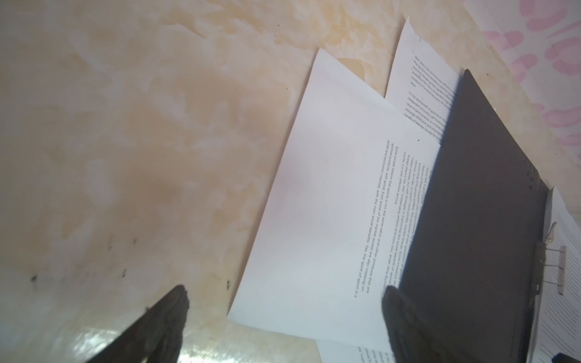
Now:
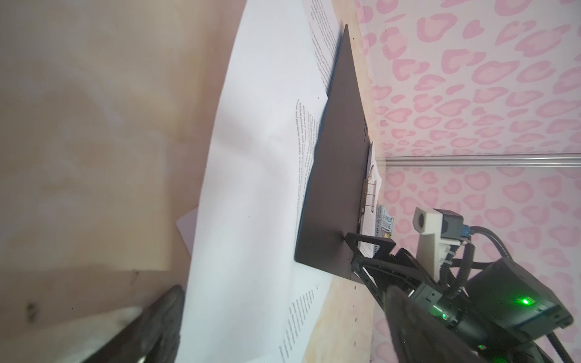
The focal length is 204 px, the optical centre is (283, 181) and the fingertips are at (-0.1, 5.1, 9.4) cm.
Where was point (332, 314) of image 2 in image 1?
out of view
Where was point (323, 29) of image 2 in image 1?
[431, 87]
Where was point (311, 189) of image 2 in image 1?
[418, 250]
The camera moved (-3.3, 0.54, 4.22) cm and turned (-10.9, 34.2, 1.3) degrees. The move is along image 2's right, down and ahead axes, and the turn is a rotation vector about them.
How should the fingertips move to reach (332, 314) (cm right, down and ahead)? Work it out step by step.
Match in image 1: out of view, so can't triangulate
Depth by eye ≈ 30.5 cm
Right of the camera ≈ 7.4 cm
Down from the camera ≈ 18.7 cm
From the fingertips = (right, down, depth) − fingertips = (7.4, 18.7, 30.5) − (-0.1, 5.1, 9.4) = (7.5, 13.6, 21.1) cm
Between the fingers? no
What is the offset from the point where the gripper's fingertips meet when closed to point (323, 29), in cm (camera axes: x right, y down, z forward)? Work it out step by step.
Match in image 1: (431, 87)
Lens distortion: small
Without the rotation = (431, 87) rotated by (10.9, -34.2, -1.3) degrees = (293, 58)
Disparity in x = 293 − 323 = -30 px
Pixels from centre = 293 − 283 = 10 px
Depth = (focal length × move right − pixels from centre × move ahead) ÷ disparity = (204 × (-3.3) − 10 × 4.22) ÷ (-30) = (-673.2 − 42.2) ÷ (-30) = -715.4 ÷ (-30) = 23.8 cm
Right of the camera ≈ 4.8 cm
Down from the camera ≈ -16.6 cm
From the fingertips = (right, down, depth) − fingertips = (4.8, -16.6, 23.8) − (-0.1, 5.1, 9.4) = (4.9, -21.7, 14.4) cm
Between the fingers? no
